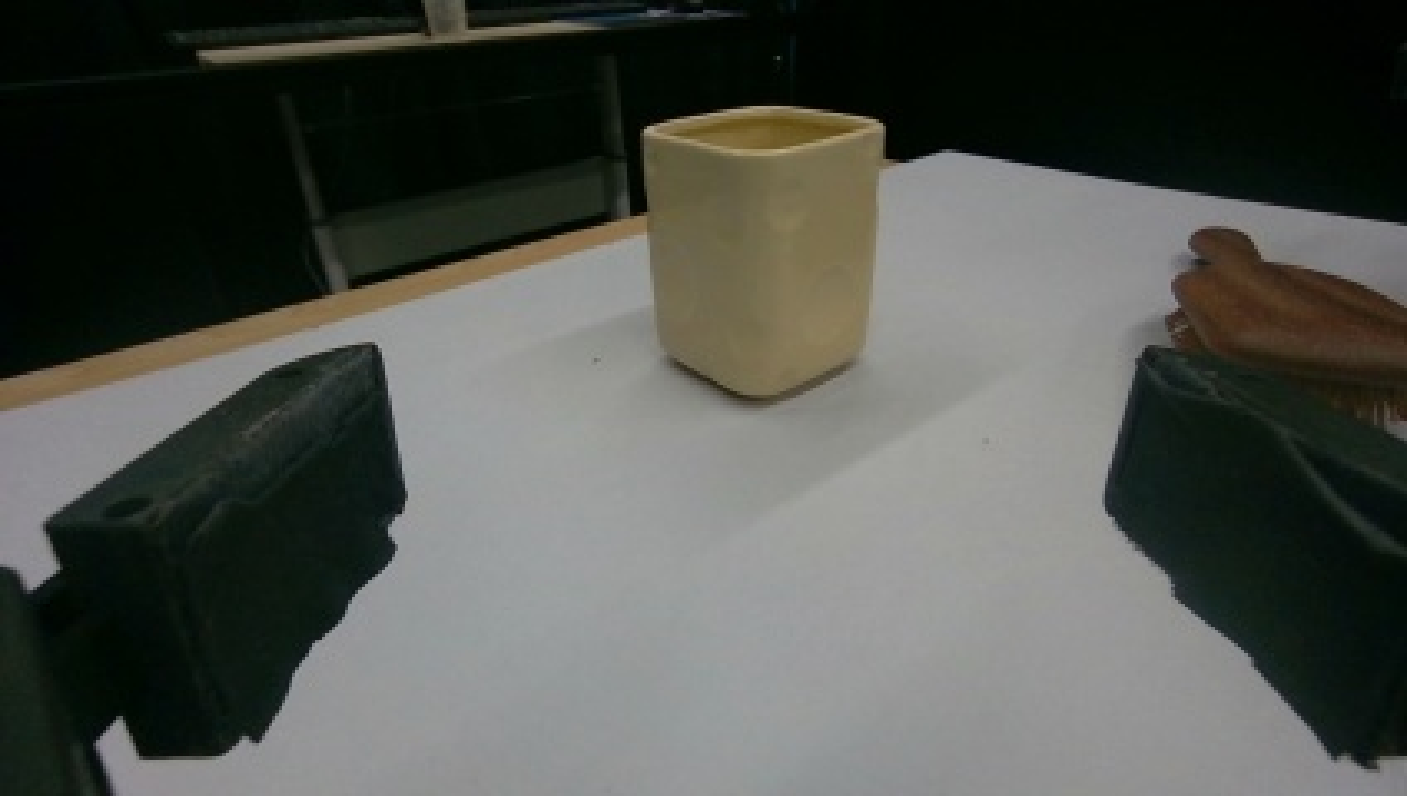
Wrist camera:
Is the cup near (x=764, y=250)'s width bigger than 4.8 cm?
yes
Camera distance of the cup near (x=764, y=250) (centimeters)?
about 27.6 cm
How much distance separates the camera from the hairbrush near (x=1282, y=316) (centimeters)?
about 27.8 cm
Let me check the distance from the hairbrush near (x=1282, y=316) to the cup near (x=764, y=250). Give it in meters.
about 0.204 m
